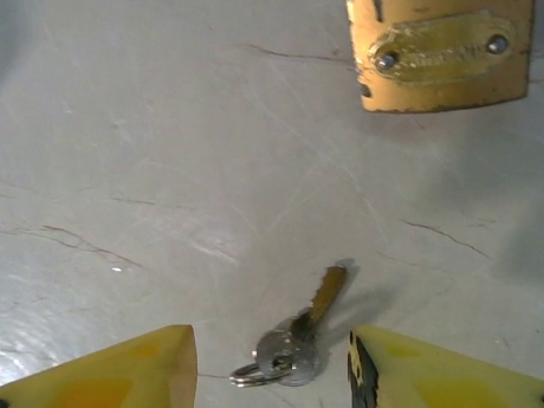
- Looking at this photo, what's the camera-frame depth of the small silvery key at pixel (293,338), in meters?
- 0.114 meters
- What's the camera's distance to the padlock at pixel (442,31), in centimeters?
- 7.5 centimeters
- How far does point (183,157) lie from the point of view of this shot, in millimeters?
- 114 millimeters
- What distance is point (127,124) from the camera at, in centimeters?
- 11.6 centimeters
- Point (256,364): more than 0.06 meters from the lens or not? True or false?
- true
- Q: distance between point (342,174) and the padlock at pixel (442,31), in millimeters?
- 38 millimeters
